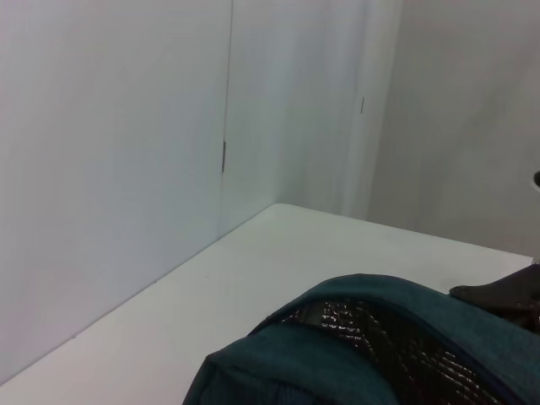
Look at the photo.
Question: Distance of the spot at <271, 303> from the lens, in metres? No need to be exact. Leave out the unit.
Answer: 0.60

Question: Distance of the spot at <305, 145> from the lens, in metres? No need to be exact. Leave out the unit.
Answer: 1.00

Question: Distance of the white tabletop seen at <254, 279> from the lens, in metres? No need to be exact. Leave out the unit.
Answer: 0.65

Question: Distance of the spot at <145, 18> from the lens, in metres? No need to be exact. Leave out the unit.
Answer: 0.48

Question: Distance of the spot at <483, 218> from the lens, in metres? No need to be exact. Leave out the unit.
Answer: 1.65

